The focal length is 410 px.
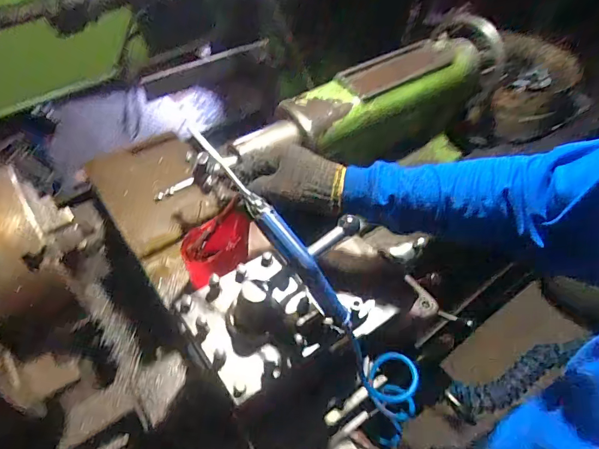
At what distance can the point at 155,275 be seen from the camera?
0.700 m

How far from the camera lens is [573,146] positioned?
0.451 metres

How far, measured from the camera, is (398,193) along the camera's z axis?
1.715 ft

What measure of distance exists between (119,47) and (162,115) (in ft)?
1.889

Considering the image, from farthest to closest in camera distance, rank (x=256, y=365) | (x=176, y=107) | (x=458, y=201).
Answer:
(x=176, y=107)
(x=458, y=201)
(x=256, y=365)

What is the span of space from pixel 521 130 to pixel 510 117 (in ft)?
0.263

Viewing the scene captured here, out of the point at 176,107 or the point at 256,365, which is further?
the point at 176,107

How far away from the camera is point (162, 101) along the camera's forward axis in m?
1.844

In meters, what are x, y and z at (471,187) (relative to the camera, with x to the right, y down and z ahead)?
(0.202, -0.044, 0.499)

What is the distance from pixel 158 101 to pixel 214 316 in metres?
1.589

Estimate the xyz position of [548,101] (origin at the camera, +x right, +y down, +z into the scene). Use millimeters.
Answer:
(662, -328, 1143)

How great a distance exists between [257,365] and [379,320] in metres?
0.235

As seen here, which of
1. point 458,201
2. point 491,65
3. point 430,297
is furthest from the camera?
point 491,65

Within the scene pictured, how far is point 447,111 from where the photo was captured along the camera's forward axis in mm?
966

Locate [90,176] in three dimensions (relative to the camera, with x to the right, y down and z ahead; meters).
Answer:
(-0.425, -0.098, 0.802)

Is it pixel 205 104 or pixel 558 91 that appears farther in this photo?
pixel 205 104

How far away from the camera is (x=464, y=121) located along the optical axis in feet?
3.501

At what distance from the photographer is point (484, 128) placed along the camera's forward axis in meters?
1.129

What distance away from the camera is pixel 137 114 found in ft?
5.914

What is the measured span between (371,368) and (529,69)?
1117mm

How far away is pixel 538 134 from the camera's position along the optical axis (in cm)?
122.3

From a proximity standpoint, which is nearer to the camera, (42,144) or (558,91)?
(558,91)

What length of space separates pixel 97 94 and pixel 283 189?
143.2 cm
